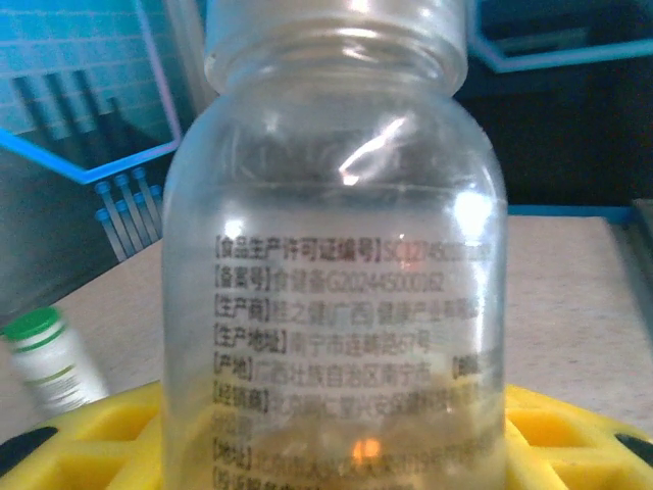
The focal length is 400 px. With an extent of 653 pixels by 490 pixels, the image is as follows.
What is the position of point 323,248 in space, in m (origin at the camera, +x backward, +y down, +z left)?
(-0.051, 0.001, 0.000)

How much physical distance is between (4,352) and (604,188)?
834 millimetres

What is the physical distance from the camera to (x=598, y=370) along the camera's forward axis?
12.45 inches

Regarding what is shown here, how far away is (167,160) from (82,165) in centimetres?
16.7

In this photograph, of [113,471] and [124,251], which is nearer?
[113,471]

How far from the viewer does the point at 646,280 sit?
0.413 metres

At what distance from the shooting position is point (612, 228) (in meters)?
0.546

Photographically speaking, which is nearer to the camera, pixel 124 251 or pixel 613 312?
pixel 613 312

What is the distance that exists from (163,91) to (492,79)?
1.851 feet

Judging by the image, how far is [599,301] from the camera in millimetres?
389

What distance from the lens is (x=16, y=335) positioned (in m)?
0.300

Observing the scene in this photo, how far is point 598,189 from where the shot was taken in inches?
23.05

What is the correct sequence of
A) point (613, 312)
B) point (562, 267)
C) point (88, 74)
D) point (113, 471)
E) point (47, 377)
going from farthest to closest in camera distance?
point (88, 74) > point (562, 267) > point (613, 312) > point (47, 377) > point (113, 471)

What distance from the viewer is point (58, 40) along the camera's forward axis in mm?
559

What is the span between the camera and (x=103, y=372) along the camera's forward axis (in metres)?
0.411

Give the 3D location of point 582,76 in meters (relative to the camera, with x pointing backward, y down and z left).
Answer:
(-0.534, -0.229, -0.347)

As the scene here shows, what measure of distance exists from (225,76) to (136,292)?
565 millimetres

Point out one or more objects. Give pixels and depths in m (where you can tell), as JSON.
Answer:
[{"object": "clear vial", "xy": [337, 255]}, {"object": "white bottle", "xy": [46, 357], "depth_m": 0.307}]
